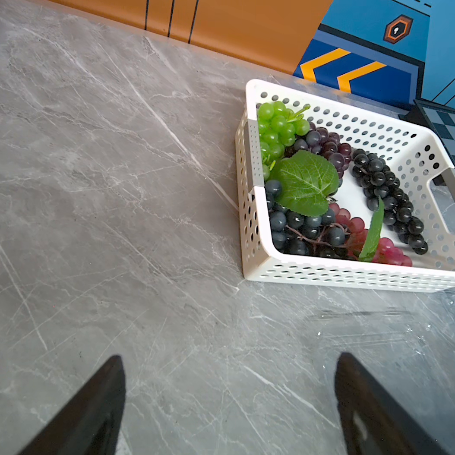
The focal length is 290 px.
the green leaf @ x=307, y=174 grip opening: 6.4 centimeters
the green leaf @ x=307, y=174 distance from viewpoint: 31.1 centimeters
